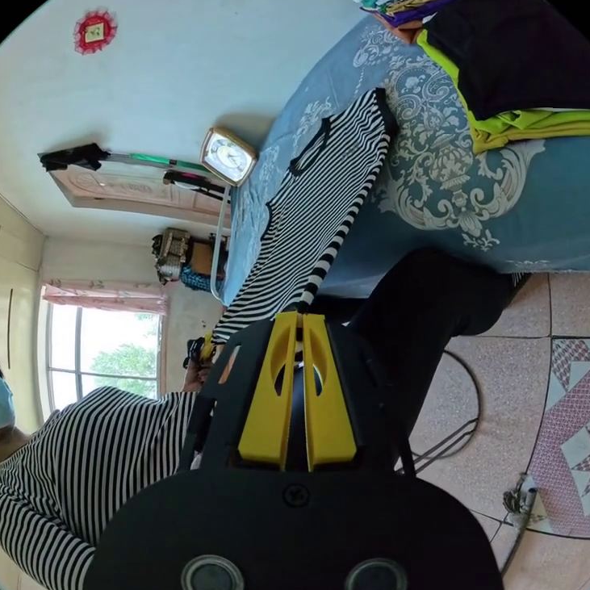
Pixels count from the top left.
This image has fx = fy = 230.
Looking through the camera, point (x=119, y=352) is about 12 ft away.
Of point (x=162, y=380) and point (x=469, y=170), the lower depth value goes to point (x=469, y=170).
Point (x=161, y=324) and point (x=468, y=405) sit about 15 ft from each other.
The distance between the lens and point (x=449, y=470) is 2 ft.
